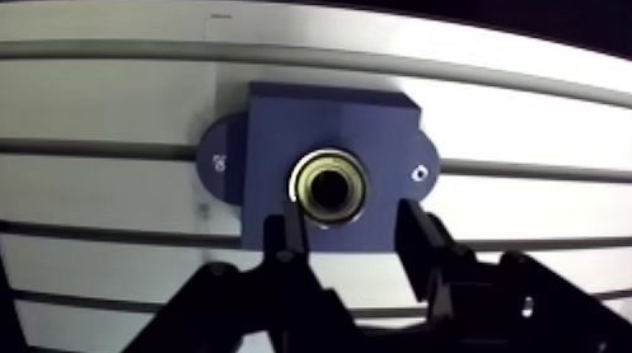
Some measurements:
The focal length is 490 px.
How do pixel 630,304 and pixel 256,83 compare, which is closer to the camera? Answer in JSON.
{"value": "pixel 256,83"}

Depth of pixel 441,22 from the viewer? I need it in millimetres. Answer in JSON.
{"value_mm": 218}

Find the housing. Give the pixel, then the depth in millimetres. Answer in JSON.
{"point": [276, 131], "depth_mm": 204}

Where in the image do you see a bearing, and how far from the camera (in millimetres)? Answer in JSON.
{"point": [329, 184], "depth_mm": 214}

